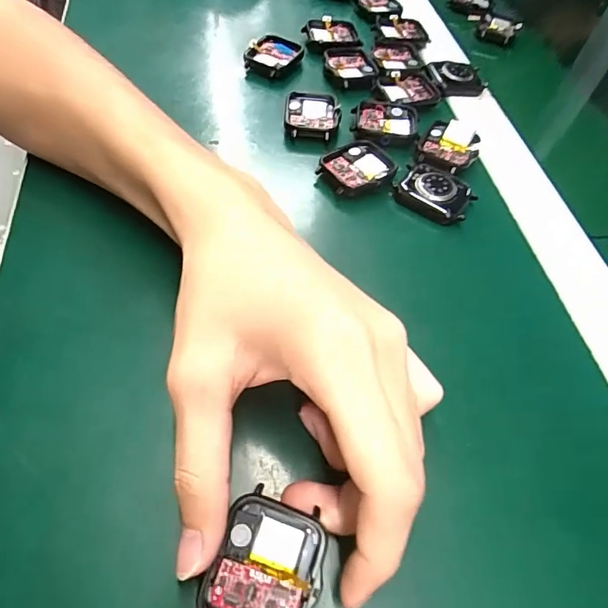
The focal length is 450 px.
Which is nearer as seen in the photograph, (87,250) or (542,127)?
(87,250)

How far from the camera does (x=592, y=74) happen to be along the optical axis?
76.4 cm

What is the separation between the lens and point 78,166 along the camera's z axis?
243 mm

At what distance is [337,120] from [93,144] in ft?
0.53

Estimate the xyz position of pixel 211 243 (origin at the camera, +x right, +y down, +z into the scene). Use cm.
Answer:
(-3.8, -2.5, 18.4)

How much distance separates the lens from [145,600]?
0.17 meters

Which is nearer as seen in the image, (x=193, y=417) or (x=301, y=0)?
(x=193, y=417)

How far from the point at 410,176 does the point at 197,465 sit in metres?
0.22

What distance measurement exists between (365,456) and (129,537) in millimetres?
102

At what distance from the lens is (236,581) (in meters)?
0.16

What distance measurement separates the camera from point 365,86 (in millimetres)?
346

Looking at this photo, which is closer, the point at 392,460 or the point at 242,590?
the point at 392,460

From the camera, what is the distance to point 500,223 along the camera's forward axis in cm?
28.1

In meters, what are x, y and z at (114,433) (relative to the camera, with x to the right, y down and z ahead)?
(-0.079, 0.054, 0.186)

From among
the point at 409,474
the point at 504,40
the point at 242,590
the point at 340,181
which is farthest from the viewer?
the point at 504,40

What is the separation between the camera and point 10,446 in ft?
0.59

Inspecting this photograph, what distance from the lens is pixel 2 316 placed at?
0.711 ft

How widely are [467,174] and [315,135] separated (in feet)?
0.34

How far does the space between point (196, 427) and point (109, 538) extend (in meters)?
0.06

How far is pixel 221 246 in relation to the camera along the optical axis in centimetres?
18.2

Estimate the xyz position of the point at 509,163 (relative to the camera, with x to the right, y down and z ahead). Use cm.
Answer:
(14.2, -9.7, 31.0)

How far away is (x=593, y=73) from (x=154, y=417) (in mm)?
912

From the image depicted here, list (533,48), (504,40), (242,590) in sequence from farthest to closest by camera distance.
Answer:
(533,48)
(504,40)
(242,590)
